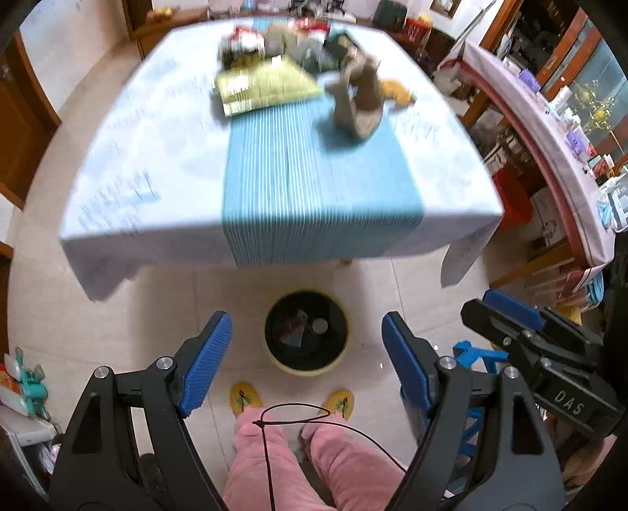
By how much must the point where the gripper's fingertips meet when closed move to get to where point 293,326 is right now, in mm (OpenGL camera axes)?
(-51, -232, -677)

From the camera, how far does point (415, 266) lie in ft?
3.092

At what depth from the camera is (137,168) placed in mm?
250

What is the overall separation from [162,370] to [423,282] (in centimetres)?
101.2

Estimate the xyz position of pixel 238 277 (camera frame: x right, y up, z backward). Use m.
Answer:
(-0.267, -0.105, -0.895)

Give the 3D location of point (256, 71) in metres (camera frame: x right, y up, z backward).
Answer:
(-0.079, 0.273, -0.291)

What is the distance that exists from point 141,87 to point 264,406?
1.008 meters

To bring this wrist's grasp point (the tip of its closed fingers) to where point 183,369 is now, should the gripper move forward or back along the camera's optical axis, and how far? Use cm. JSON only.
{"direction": "back", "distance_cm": 5.9}

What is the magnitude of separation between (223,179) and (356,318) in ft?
2.454

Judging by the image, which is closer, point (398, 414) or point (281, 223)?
point (281, 223)

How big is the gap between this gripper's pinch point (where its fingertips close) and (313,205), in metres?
0.154

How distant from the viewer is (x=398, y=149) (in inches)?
12.51

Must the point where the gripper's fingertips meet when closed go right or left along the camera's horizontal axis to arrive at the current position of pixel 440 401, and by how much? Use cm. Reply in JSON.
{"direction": "right", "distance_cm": 4.2}

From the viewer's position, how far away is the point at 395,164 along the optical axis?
304mm

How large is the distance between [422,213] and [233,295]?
29.90 inches

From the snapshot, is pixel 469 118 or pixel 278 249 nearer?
pixel 278 249

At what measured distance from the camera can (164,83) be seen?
0.310 metres

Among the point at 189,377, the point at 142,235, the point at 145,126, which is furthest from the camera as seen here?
the point at 145,126

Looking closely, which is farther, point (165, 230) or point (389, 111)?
point (389, 111)

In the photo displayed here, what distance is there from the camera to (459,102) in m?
1.807

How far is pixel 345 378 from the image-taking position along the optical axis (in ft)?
2.607

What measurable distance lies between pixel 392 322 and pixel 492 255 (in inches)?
52.80

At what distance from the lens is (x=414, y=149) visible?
325 millimetres

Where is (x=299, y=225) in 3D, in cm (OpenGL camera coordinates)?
(-1.0, 2.6, -26.0)

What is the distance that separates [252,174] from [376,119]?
0.204 meters

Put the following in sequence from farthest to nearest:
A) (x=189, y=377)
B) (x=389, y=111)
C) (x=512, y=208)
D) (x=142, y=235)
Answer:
(x=512, y=208), (x=389, y=111), (x=142, y=235), (x=189, y=377)

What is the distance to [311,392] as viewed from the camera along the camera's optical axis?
77.6 cm
